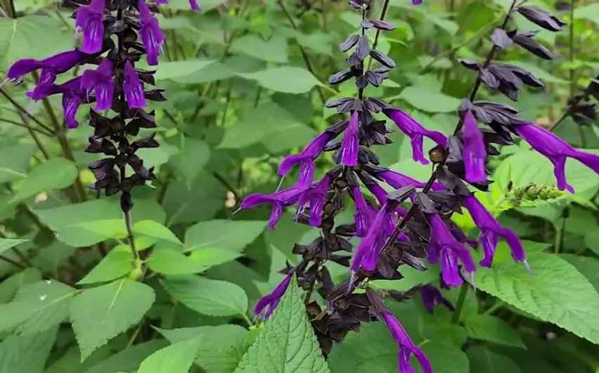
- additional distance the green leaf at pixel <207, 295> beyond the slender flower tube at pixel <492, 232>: 0.107 metres
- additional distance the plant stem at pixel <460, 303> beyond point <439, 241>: 0.129 metres
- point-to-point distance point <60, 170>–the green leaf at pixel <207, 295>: 0.133 metres
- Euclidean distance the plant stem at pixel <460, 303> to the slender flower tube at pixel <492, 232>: 0.138 metres
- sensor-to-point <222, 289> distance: 0.504 metres
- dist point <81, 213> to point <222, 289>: 0.105 metres
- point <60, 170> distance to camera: 0.567 metres
